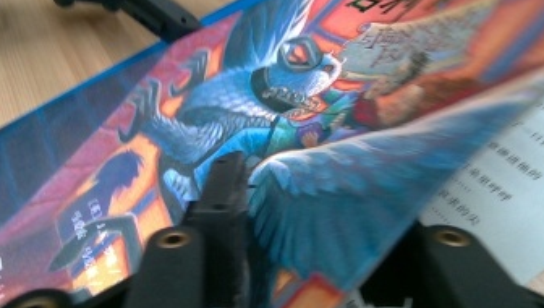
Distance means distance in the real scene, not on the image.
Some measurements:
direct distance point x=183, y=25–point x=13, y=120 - 12.9 cm.
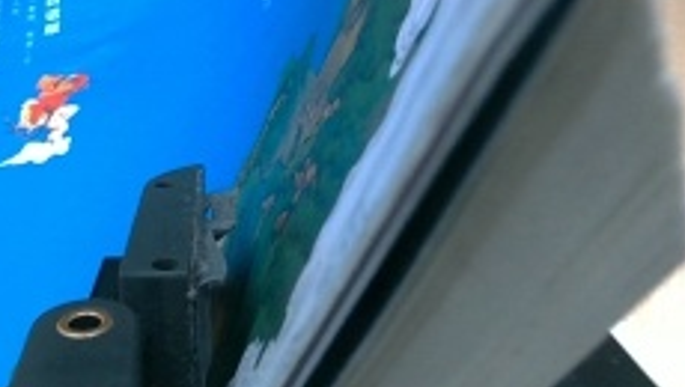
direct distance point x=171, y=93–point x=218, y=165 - 3.1 cm.
